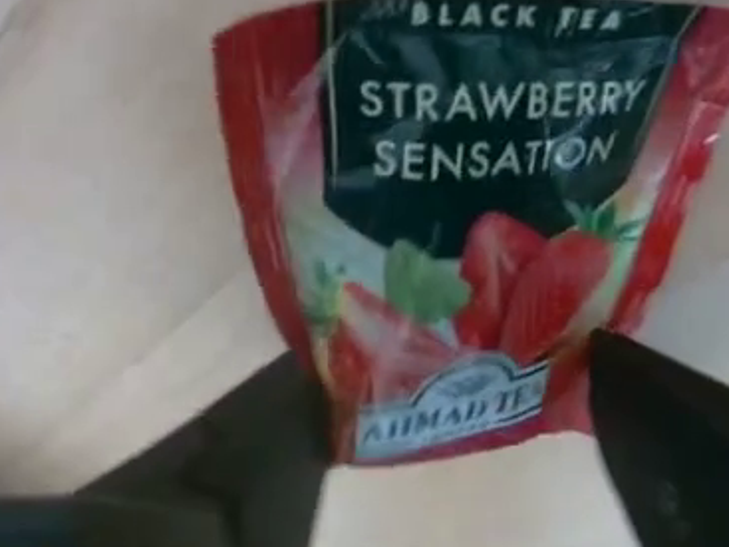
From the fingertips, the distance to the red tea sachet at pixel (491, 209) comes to 4.6 centimetres.
